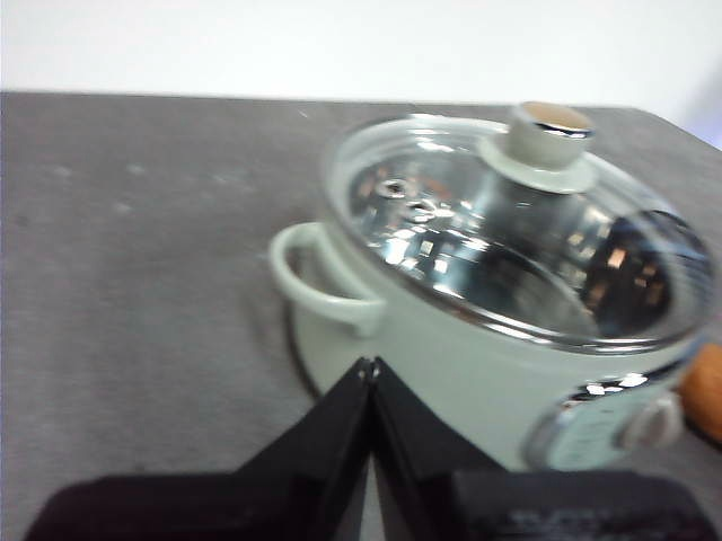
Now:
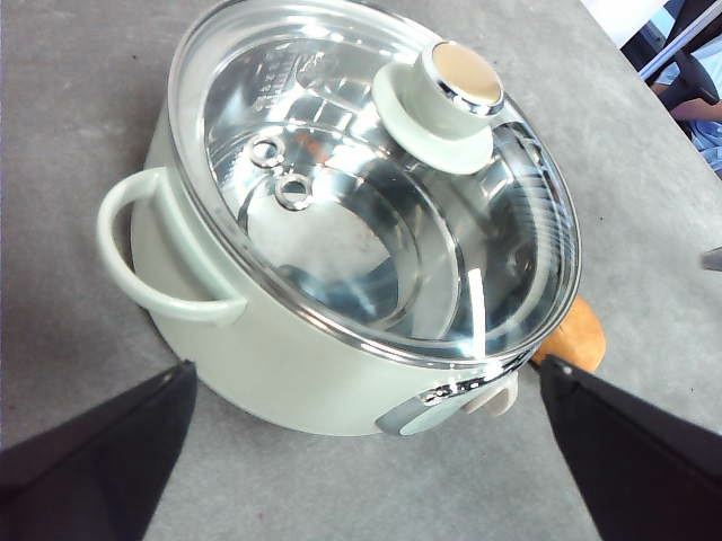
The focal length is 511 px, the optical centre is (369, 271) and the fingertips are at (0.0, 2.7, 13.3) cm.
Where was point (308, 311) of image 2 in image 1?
[439, 299]
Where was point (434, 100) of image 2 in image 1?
[533, 137]
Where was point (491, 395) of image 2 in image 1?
[646, 419]
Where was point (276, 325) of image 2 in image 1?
[413, 321]
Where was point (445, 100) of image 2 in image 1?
[542, 133]
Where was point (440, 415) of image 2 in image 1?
[591, 447]
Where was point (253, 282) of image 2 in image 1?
[388, 282]
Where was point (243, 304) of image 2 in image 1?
[381, 306]
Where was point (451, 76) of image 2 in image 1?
[544, 118]
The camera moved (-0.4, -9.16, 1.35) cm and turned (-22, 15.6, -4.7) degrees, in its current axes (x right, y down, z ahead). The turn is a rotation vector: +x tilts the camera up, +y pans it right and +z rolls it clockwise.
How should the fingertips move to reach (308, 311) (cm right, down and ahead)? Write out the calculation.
Match in image 1: (439, 299)
Lens distortion: small
Without the rotation = (439, 299) rotated by (22, -15.6, 4.7) degrees = (303, 95)
Disparity in y = 95 − 311 = -216 px
Pixels from centre = 95 − 271 = -176 px
Depth = (focal length × move down − pixels from centre × move ahead) / disparity = (511 × (-9.16) − (-176) × 1.35) / (-216) = (-4680.76 − (-237.6)) / (-216) = -4443.16 / (-216) = 20.6 cm
Right of the camera = (x − centre x) × depth / focal length = (308 − 369) × 20.6 / 511 = -2.5 cm
Down from the camera = (y − centre y) × depth / focal length = (311 − 271) × 20.6 / 511 = 1.6 cm
Offset = (right, down, depth) − fingertips = (-2.5, 1.6, 20.6) − (0.0, 2.7, 13.3) = (-2.5, -1.1, 7.3) cm
Between the fingers? no
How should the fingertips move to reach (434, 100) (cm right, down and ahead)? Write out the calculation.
Match in image 1: (533, 137)
Lens distortion: small
Without the rotation = (533, 137) rotated by (22, -15.6, 4.7) degrees = (424, -83)
Disparity in y = -83 − 100 = -183 px
Pixels from centre = -83 − 271 = -354 px
Depth = (focal length × move down − pixels from centre × move ahead) / disparity = (511 × (-9.16) − (-354) × 1.35) / (-183) = (-4680.76 − (-477.9)) / (-183) = -4202.86 / (-183) = 23.0 cm
Right of the camera = (x − centre x) × depth / focal length = (434 − 369) × 23.0 / 511 = 2.9 cm
Down from the camera = (y − centre y) × depth / focal length = (100 − 271) × 23.0 / 511 = -7.7 cm
Offset = (right, down, depth) − fingertips = (2.9, -7.7, 23.0) − (0.0, 2.7, 13.3) = (2.9, -10.4, 9.7) cm
Between the fingers? no
